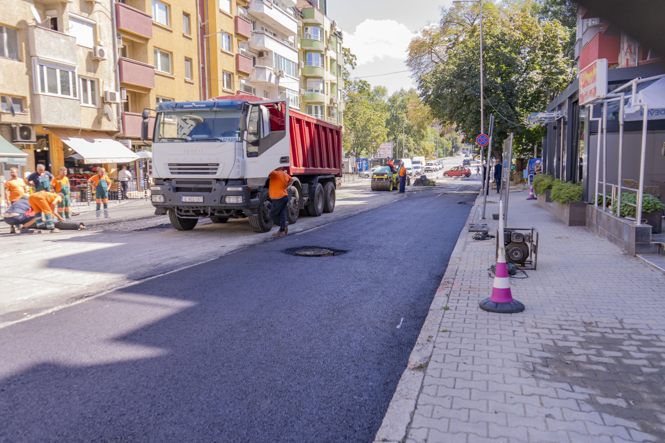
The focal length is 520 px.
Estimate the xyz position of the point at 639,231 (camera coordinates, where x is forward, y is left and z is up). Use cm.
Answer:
(837, -496, -16)

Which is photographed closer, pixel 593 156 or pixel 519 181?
pixel 593 156

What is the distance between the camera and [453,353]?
4.37 metres

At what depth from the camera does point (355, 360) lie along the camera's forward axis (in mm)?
4410

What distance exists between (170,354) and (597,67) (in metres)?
9.11

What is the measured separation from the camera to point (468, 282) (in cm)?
705

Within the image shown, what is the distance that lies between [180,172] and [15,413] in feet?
29.0

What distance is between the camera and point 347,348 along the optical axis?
470cm

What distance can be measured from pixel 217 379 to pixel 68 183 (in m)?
14.2

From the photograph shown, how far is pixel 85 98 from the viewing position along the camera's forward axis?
2447cm

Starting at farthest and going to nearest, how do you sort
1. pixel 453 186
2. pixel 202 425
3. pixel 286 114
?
pixel 453 186
pixel 286 114
pixel 202 425

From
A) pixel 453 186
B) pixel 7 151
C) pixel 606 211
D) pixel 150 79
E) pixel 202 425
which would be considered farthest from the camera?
pixel 453 186

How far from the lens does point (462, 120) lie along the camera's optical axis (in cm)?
3456

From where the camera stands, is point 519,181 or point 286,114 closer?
point 286,114

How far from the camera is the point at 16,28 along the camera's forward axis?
20938 mm

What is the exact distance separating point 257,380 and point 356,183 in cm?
4459

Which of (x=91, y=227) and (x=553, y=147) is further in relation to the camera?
(x=553, y=147)

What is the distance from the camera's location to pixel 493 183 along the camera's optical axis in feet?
128

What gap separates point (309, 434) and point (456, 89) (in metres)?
32.7

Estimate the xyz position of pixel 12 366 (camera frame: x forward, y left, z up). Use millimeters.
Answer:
(4242, 2615, -1185)

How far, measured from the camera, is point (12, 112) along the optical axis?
20422 mm

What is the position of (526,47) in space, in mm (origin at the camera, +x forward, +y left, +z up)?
(34188, -12797, 11505)

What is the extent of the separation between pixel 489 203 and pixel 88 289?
18.4m
